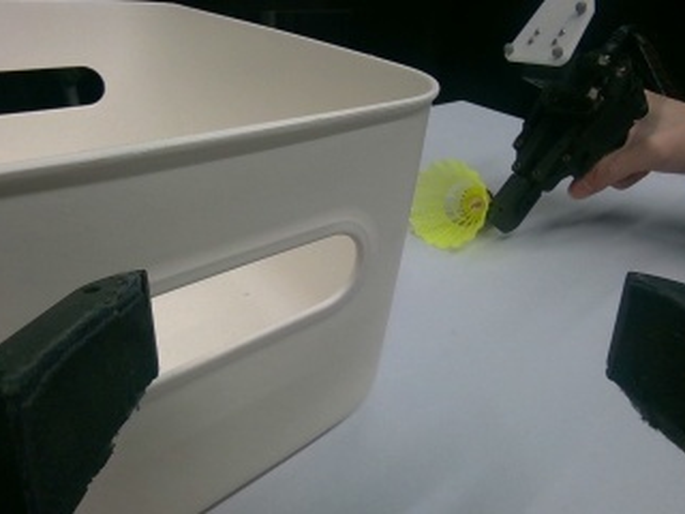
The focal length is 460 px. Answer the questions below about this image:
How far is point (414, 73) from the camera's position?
16.6cm

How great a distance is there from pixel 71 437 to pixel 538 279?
1.045 feet

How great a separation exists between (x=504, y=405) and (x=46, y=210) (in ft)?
0.703

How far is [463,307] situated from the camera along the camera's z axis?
296mm

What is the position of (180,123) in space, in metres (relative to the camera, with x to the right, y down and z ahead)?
(-0.107, -0.088, 0.303)

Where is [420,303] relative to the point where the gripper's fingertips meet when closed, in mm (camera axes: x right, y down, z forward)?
(40, 23, 185)

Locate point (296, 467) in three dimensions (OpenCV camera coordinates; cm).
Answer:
(-2.0, 8.9, 19.5)

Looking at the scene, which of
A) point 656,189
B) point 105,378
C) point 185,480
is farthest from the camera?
point 656,189

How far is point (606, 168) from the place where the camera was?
0.344 m

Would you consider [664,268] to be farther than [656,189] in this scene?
No

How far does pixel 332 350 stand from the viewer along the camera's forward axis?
17.9 cm

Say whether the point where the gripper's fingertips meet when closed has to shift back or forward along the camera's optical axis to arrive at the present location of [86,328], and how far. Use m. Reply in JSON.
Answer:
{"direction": "back", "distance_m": 0.048}

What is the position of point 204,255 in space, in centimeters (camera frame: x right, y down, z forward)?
(-3.5, 0.0, 11.8)

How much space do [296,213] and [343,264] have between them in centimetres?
9.4

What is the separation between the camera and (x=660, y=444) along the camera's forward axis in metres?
0.216

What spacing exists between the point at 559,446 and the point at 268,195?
0.181 m

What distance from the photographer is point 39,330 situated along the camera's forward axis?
0.205 ft

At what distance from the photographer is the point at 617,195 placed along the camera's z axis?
1.523 ft

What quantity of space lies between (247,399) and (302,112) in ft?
0.434

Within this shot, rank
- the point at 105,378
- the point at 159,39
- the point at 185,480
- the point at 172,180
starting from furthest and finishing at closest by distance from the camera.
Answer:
the point at 159,39
the point at 185,480
the point at 172,180
the point at 105,378

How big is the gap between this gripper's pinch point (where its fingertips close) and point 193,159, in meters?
0.052

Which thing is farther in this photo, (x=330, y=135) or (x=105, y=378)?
(x=330, y=135)

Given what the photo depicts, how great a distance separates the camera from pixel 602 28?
0.303 m

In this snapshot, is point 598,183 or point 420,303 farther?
point 598,183

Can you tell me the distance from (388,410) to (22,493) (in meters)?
0.186

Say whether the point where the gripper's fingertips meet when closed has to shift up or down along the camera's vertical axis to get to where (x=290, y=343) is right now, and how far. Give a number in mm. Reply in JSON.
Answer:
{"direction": "down", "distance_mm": 23}

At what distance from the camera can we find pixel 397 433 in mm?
213
